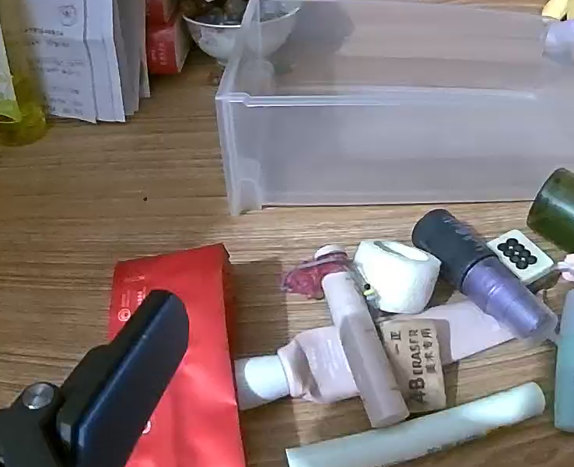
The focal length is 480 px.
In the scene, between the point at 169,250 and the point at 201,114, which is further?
the point at 201,114

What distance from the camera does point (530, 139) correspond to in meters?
0.241

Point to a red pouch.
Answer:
(182, 387)

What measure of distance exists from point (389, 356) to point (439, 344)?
2.9 cm

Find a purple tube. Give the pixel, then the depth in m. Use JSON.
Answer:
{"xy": [485, 279], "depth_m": 0.204}

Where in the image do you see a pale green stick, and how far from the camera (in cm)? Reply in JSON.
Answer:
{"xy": [415, 438], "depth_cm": 16.8}

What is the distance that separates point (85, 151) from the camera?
33.2 centimetres

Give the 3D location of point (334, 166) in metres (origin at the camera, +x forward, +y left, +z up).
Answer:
(0.259, -0.026, 0.037)

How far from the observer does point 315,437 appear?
0.185 m

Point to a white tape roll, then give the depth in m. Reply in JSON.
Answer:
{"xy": [397, 275], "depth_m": 0.202}

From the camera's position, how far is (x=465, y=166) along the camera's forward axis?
257 millimetres

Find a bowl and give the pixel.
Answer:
[240,29]

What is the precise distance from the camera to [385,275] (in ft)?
0.667

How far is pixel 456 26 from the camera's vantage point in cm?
34.1

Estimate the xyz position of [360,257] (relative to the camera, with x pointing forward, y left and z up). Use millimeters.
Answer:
(211, -32, -11)

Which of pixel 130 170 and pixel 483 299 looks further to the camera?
pixel 130 170

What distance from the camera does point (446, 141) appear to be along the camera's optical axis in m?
0.244

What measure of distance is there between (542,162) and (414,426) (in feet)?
0.582

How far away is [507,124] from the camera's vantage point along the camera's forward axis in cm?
23.3

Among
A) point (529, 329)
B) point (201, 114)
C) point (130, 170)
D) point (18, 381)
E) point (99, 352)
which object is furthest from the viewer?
point (201, 114)

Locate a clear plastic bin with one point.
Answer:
[544,162]

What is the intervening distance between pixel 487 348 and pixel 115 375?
172 millimetres

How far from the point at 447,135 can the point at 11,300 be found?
26.0cm
